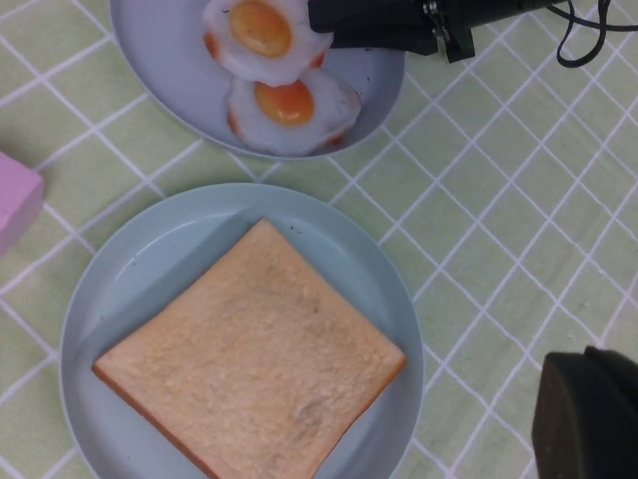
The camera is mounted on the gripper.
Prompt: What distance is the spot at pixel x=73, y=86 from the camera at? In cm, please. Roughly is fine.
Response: 35 centimeters

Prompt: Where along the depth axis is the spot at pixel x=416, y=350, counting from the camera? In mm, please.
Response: 344 millimeters

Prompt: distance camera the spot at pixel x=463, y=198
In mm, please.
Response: 413 millimeters

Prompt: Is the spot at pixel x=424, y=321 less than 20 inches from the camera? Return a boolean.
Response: true

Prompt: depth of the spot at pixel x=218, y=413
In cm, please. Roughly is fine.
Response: 29 centimeters

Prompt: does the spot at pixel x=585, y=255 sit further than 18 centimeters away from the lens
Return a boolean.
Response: true

